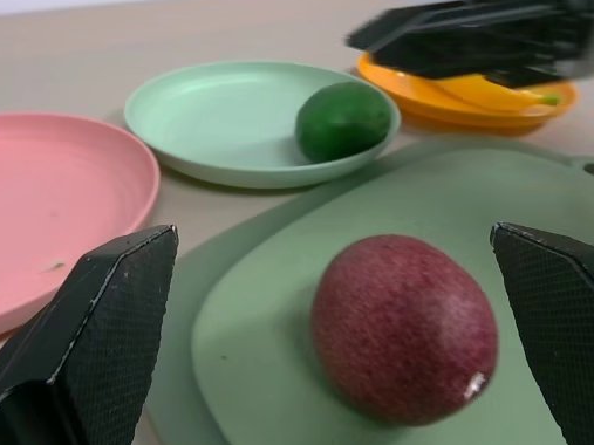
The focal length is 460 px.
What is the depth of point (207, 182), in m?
0.28
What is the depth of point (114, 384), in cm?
7.0
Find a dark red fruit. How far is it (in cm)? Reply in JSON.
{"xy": [404, 327], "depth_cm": 13.1}
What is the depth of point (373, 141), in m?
0.29
